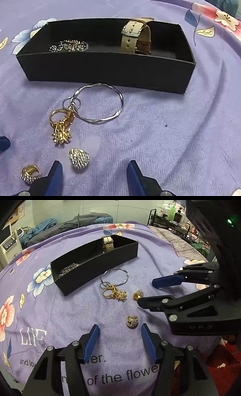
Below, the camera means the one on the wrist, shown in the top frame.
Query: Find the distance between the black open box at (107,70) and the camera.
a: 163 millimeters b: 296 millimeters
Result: a
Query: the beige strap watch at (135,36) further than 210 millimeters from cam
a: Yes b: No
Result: b
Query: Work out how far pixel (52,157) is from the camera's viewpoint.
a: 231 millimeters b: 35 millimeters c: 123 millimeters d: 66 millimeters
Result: c
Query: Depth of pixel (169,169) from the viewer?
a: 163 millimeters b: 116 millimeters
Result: b
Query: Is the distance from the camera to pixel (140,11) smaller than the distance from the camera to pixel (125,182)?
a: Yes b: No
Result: b
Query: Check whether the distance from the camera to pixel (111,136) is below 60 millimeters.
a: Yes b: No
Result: b
